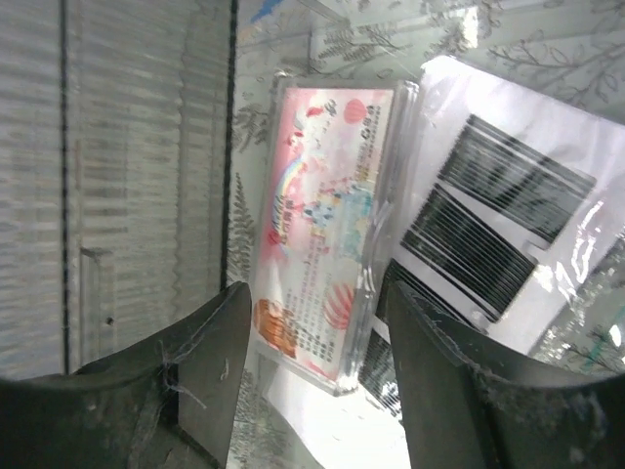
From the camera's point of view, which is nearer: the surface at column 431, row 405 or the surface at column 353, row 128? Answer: the surface at column 431, row 405
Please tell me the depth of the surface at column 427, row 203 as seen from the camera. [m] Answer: 0.153 m
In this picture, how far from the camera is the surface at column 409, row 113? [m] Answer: 0.153 m
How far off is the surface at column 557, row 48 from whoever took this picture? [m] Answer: 0.132 m
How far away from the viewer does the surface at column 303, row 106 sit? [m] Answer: 0.167 m
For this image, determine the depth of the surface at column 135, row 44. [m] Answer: 0.111 m
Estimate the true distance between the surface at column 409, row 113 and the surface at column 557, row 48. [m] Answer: 0.050 m
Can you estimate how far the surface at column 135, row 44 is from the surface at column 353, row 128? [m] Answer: 0.075 m
